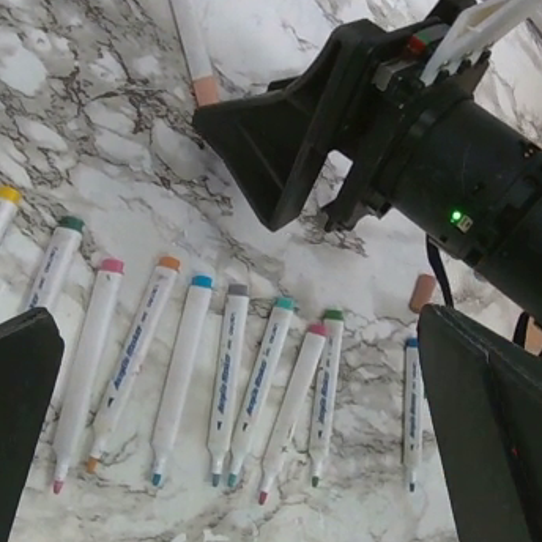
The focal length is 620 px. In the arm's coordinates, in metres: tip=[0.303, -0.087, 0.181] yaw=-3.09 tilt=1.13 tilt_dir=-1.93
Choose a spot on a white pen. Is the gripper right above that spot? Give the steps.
White pen: at (312, 345)
Going straight down, the gripper lands at: (6, 315)
Offset right in the image ≈ 0.185 m
Offset up in the image ≈ -0.022 m
Image right, in the arm's axes = (cos(yaw), sin(yaw)) = (cos(-3.09), sin(-3.09)) = (-0.999, -0.052)
Image up, in the arm's axes = (-sin(yaw), cos(yaw)) = (0.052, -0.999)
Move = offset right · image right + offset up · image up = 0.185 · (-0.999, -0.052) + (-0.022) · (0.052, -0.999) = (-0.186, 0.012) m
New position = tip + move = (0.303, -0.087) + (-0.186, 0.012) = (0.117, -0.075) m
Distance to move = √((-0.186)² + 0.012²) = 0.186 m
Lined up (within 0.02 m)? 0.186 ≥ 0.02, so no
